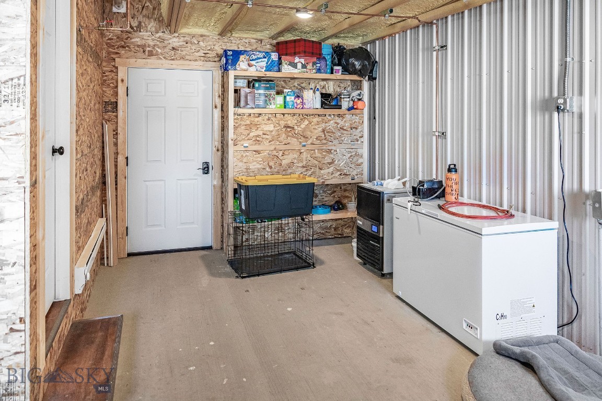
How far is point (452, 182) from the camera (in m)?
3.078
